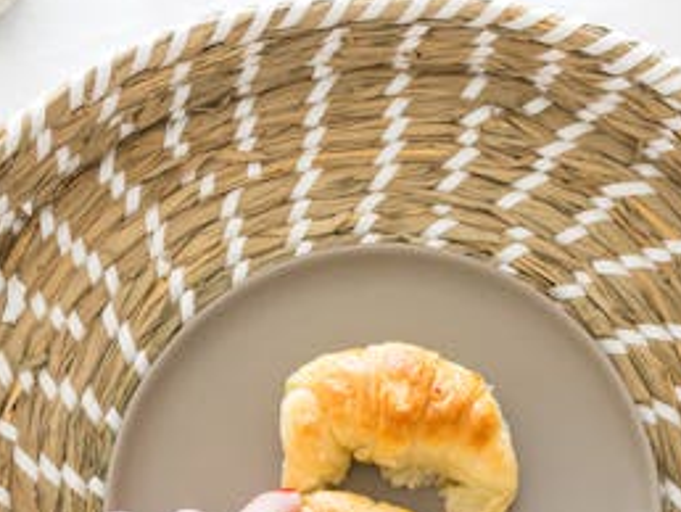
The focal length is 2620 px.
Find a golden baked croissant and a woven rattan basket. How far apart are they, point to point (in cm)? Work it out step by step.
Golden baked croissant: at (399, 426), depth ≈ 98.6 cm
Woven rattan basket: at (489, 191), depth ≈ 104.8 cm
Offset across the image ≈ 9.8 cm
Depth offset = 104.8 - 98.6 = 6.2 cm
Total distance = sqrt(offset across the image^2 + depth offset^2) = sqrt(9.8^2 + 6.2^2) = 11.6 cm
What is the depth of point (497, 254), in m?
1.043
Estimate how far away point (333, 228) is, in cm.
104.7
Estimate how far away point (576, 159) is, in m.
1.042
